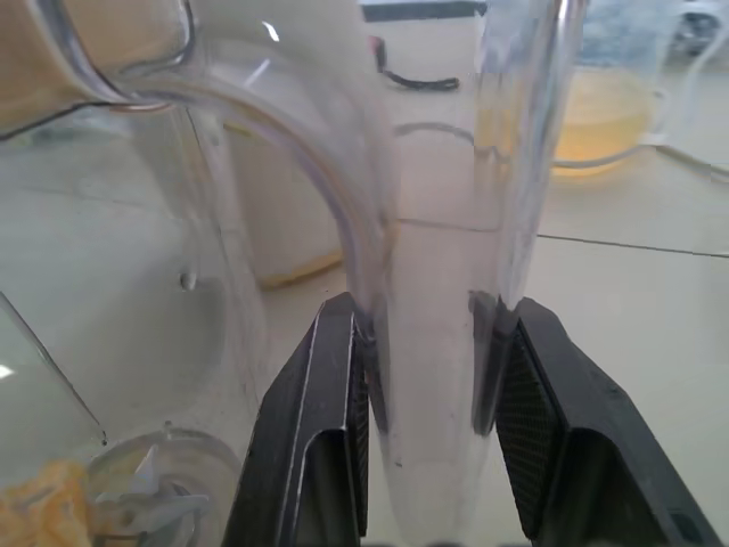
farther item, the spot at [644, 162] vs the spot at [344, 308]:
the spot at [644, 162]
far object the spot at [330, 390] vs the spot at [630, 250]:
the spot at [630, 250]
the spot at [349, 481] depth (from camera):
6.4 centimetres
camera range to the spot at [336, 337]:
7.3 centimetres
depth at the spot at [491, 344]:
7.7 centimetres
